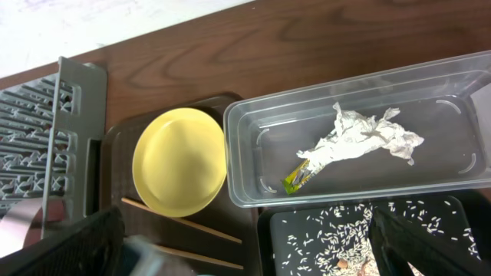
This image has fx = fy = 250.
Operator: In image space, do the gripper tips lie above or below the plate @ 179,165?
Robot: The gripper tips appear below the plate @ 179,165 in the picture.
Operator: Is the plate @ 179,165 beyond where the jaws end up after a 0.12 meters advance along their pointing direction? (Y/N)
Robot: Y.
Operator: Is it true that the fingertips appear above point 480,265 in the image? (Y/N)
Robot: Y.
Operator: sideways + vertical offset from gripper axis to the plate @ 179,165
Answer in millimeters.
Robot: Go 114 millimeters to the left and 158 millimeters down.
